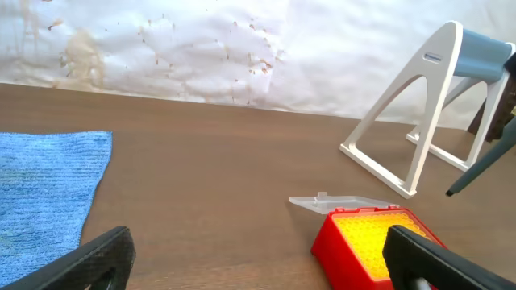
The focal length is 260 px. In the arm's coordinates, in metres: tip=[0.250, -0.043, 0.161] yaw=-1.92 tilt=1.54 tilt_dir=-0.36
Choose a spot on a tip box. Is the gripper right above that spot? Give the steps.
Tip box: pixel (375, 242)
Where the gripper would land: below the image
Error right in the image ≈ 0.150 m
Error up in the image ≈ 0.130 m
Image right, in the arm's axes = (cos(yaw), sin(yaw)) = (cos(-1.92), sin(-1.92)) = (-0.342, -0.940)
Image up, in the arm's axes = (-sin(yaw), cos(yaw)) = (0.940, -0.342)
Move = error right * image right + error up * image up = 0.150 * (-0.342, -0.940) + 0.130 * (0.940, -0.342) = (0.071, -0.185) m
New position = tip + move = (0.250, -0.043) + (0.071, -0.185) = (0.321, -0.228) m
Length of the move = sqrt(0.071^2 + (-0.185)^2) = 0.198 m
Lined up (within 0.02 m)? 0.198 >= 0.02, so no
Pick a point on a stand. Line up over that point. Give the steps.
Stand: pixel (430, 111)
Where the gripper would land: below the image
Error right in the image ≈ 0.271 m
Error up in the image ≈ 0.338 m
Image right, in the arm's axes = (cos(yaw), sin(yaw)) = (cos(-1.92), sin(-1.92)) = (-0.342, -0.940)
Image up, in the arm's axes = (-sin(yaw), cos(yaw)) = (0.940, -0.342)
Move = error right * image right + error up * image up = 0.271 * (-0.342, -0.940) + 0.338 * (0.940, -0.342) = (0.225, -0.370) m
New position = tip + move = (0.250, -0.043) + (0.225, -0.370) = (0.475, -0.413) m
Length of the move = sqrt(0.225^2 + (-0.370)^2) = 0.433 m
Lined up before the move (within 0.02 m)? 0.433 >= 0.02, so no
